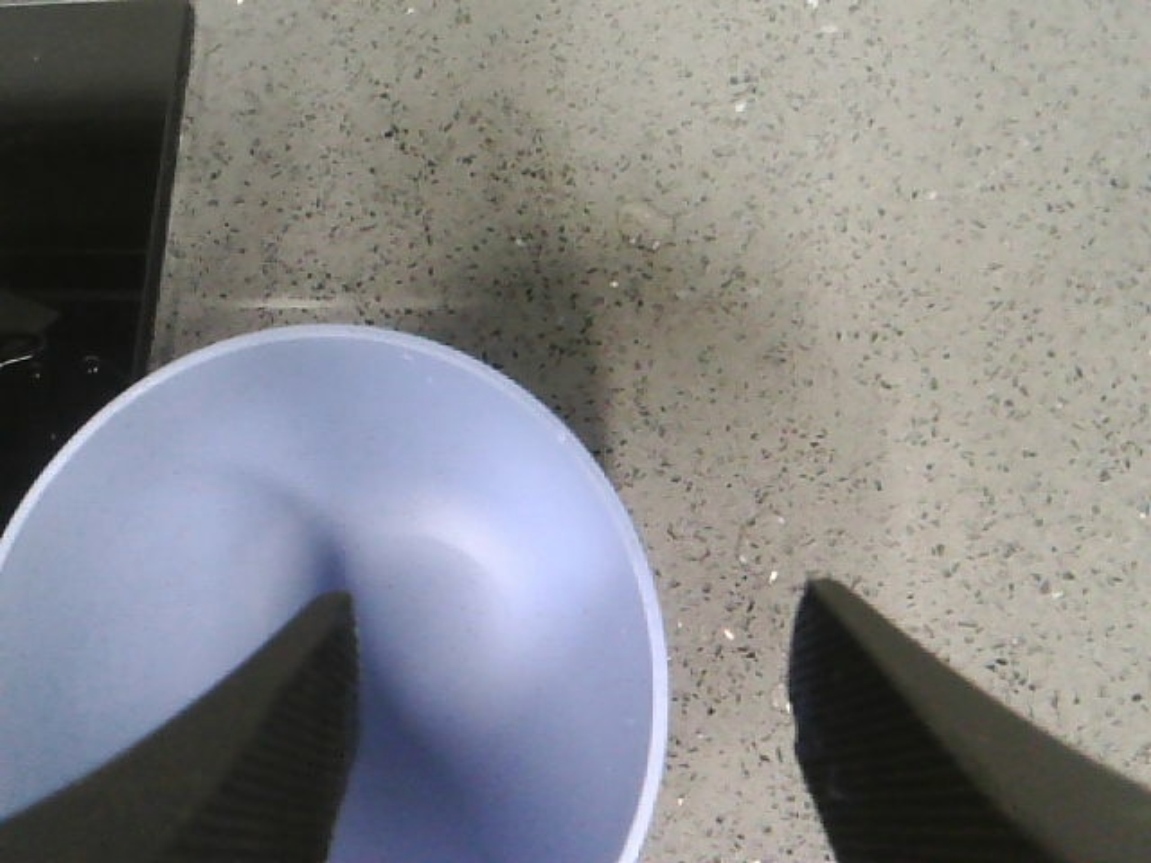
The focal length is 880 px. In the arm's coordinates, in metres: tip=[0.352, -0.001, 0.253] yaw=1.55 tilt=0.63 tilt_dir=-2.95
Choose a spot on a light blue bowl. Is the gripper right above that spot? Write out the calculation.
Light blue bowl: at (297, 462)
Going straight down, the gripper lands at: (633, 646)
Offset right in the picture ≈ -0.082 m
Offset up in the picture ≈ 0.045 m
Picture right, in the arm's axes = (cos(yaw), sin(yaw)) = (cos(1.55), sin(1.55)) = (0.021, 1.000)
Picture up, in the arm's axes = (-sin(yaw), cos(yaw)) = (-1.000, 0.021)
Move = offset right × picture right + offset up × picture up = -0.082 × (0.021, 1.000) + 0.045 × (-1.000, 0.021) = (-0.047, -0.081) m
Target = tip + move = (0.352, -0.001) + (-0.047, -0.081) = (0.305, -0.082) m
Length of the move = √((-0.047)² + (-0.081)²) = 0.094 m
Lined up (within 0.02 m)? 0.094 ≥ 0.02, so no
